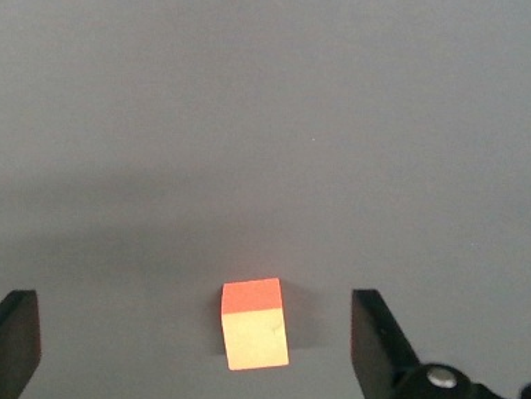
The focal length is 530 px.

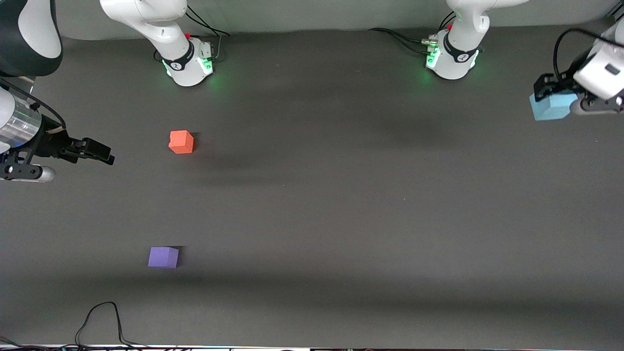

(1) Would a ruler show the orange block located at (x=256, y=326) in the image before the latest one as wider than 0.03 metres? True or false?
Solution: true
